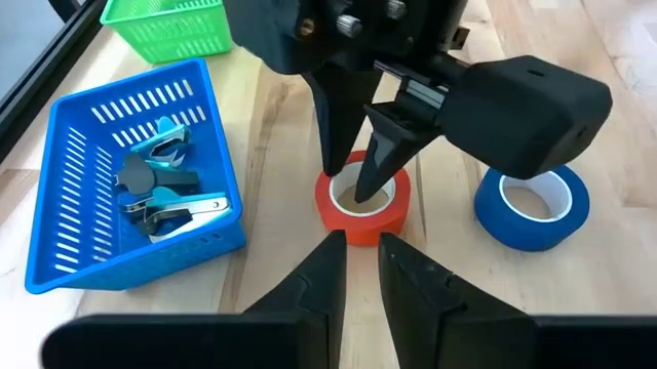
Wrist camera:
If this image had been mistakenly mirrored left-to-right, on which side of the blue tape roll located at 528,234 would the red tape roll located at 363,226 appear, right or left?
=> Right
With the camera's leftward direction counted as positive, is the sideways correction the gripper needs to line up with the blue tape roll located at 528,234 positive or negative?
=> Negative
